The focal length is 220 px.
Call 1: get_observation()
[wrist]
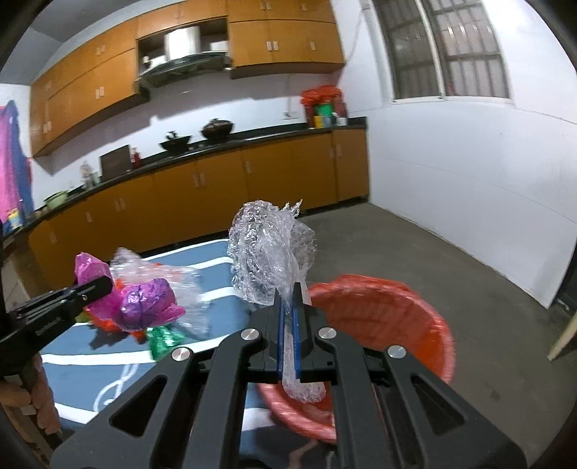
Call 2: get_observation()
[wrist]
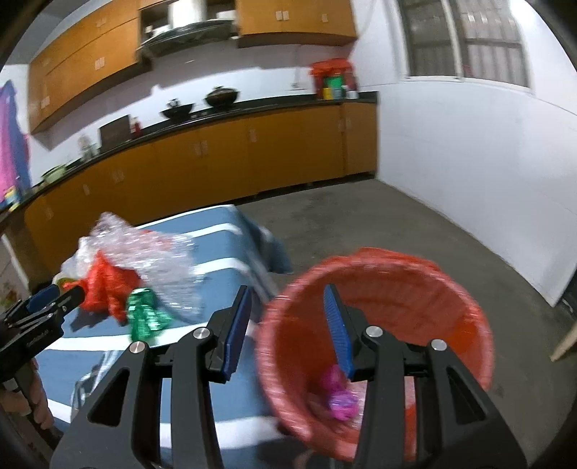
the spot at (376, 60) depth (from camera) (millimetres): 1401
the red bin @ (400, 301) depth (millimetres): 320
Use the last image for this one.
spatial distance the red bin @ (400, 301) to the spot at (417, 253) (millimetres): 893
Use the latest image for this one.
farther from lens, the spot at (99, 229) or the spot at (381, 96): spot at (381, 96)
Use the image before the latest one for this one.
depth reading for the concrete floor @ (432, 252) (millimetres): 1216
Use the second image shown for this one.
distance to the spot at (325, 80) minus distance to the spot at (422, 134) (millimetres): 524
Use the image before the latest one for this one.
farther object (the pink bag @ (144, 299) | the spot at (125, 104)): spot at (125, 104)
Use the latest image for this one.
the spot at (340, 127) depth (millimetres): 1707
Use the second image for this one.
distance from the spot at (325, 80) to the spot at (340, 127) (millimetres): 644
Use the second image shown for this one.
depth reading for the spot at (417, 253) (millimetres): 1051
